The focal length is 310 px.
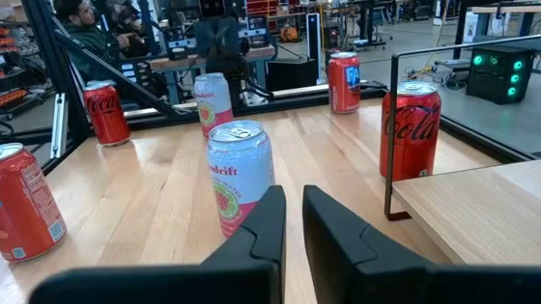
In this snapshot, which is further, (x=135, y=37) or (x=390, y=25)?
(x=390, y=25)

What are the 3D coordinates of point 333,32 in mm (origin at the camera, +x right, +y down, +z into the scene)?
(966, -1834, 4777)

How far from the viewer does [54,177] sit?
1.732ft

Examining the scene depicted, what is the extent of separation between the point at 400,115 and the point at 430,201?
0.353 feet

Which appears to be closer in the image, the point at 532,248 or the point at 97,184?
the point at 532,248

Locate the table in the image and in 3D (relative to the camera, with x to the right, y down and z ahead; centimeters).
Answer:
(160, 188), at (-16.3, 5.4, 45.7)

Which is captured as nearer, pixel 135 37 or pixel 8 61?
pixel 135 37

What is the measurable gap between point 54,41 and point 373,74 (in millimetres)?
3883

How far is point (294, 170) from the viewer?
47.4 centimetres

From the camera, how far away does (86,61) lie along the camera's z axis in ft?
2.112

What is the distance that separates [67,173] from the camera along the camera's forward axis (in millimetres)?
535

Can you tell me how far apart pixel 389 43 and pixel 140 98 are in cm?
469.4

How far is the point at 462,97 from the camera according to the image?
3195 mm

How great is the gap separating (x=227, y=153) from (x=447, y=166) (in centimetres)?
33.4

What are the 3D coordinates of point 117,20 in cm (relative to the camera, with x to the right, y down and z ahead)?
(-105.3, -90.4, 208.5)

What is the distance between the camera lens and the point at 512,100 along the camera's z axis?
2.976 m

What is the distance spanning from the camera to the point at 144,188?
461 mm

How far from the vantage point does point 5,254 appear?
32.5cm
